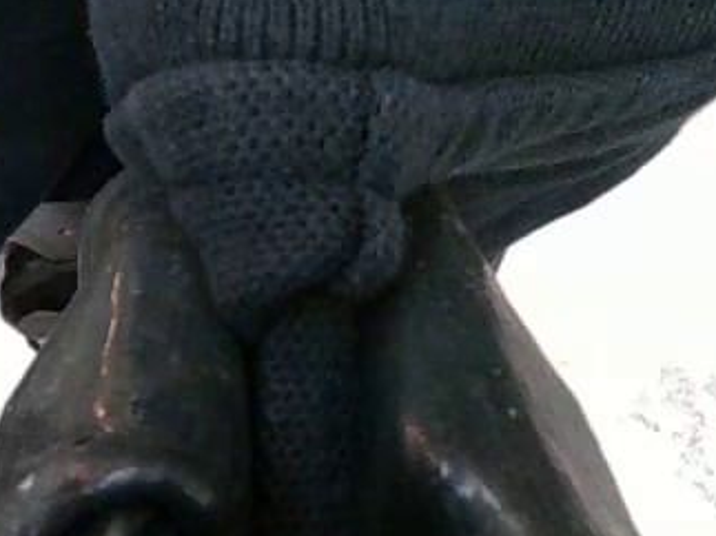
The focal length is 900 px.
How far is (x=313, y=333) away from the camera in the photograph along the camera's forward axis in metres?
0.065

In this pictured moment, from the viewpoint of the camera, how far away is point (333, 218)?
2.52 inches

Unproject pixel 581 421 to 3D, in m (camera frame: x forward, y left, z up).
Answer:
(0.066, -0.016, -0.011)

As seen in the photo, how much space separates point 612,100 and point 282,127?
4.2 centimetres

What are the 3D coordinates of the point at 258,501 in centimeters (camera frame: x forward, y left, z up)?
(6.2, 0.7, -1.6)

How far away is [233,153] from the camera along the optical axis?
0.064m

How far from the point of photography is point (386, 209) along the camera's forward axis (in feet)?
0.222

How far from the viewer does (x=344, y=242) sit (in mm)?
64

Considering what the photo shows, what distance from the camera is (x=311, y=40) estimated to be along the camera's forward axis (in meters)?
0.066

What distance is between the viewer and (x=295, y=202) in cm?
6.4

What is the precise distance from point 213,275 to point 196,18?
0.019m

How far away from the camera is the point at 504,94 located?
8.1 cm

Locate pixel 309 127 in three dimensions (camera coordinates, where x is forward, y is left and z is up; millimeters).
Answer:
(65, 4, 10)

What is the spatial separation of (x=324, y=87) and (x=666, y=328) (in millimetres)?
775

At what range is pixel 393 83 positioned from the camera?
69 mm

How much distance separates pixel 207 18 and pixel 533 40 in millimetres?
32
